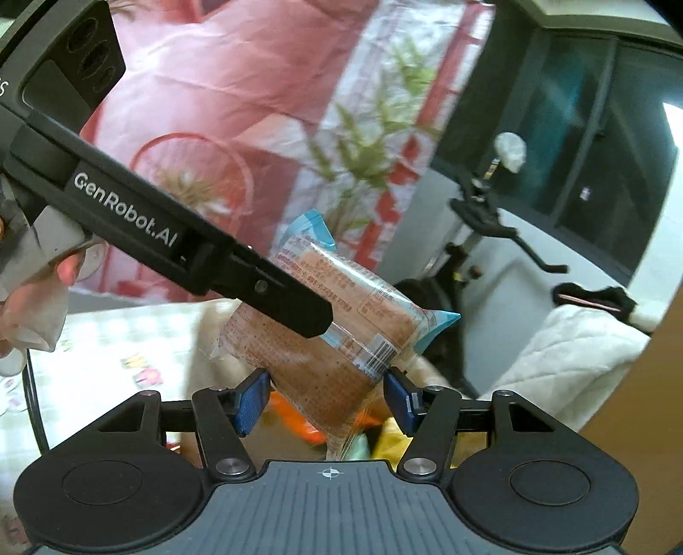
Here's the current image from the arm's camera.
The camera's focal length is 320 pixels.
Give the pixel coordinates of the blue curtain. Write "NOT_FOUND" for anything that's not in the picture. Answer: NOT_FOUND
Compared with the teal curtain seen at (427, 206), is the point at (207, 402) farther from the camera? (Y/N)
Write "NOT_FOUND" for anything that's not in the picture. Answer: NOT_FOUND
Which of the point at (176, 155) and the patterned tablecloth seen at (115, 359) is at the greater distance from the camera? Write "NOT_FOUND" for anything that's not in the picture. Answer: the point at (176, 155)
